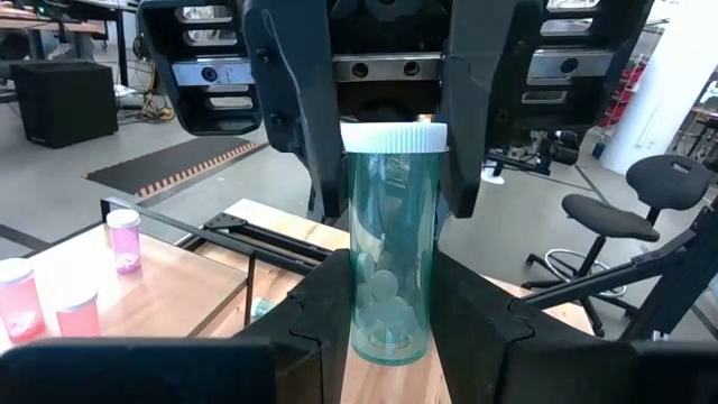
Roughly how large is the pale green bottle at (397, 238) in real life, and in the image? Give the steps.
Physical size ≈ 6.4 cm
Opposite edges: (393, 124), (403, 364)
Apparent size = √((403 − 393)² + (364 − 124)²) = 240 px
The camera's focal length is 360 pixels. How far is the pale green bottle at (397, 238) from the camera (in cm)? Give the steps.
Depth = focal length × physical size / apparent size = 360 × 6.4 / 240 = 9.6 cm
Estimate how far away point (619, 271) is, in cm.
49.4
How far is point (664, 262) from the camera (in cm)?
46.7
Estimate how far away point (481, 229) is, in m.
2.77
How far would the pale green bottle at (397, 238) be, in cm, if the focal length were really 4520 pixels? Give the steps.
Depth = focal length × physical size / apparent size = 4520 × 6.4 / 240 = 120.5 cm
